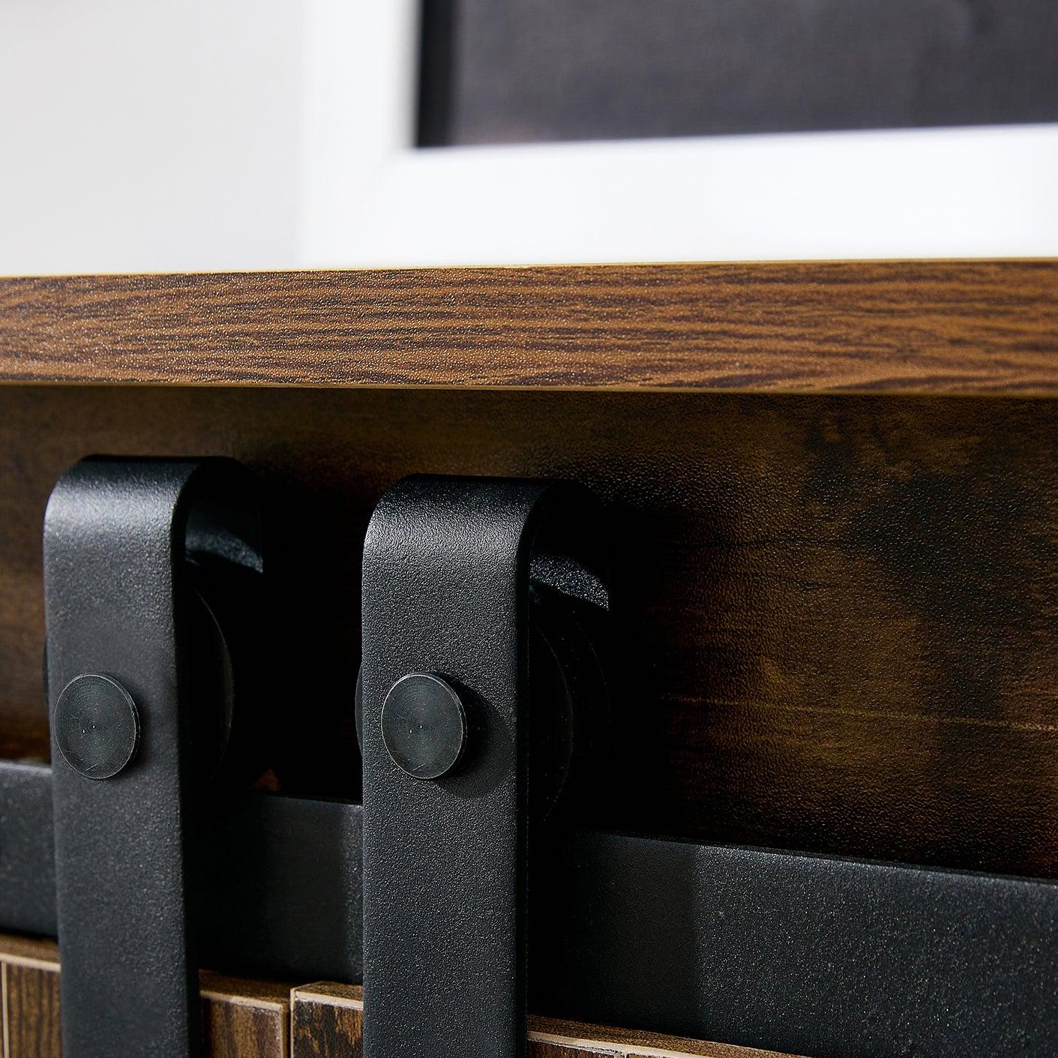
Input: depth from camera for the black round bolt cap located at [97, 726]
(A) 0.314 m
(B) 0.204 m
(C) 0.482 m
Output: (A)
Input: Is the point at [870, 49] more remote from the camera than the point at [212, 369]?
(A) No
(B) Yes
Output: (B)
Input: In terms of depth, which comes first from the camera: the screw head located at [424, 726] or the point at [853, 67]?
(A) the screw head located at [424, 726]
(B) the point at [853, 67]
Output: (A)
